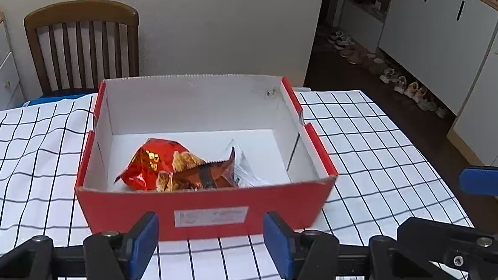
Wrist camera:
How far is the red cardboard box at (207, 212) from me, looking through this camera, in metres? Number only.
0.336
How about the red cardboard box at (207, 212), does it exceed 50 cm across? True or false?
false
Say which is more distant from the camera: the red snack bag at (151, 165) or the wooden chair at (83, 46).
wooden chair
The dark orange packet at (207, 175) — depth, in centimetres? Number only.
37.0
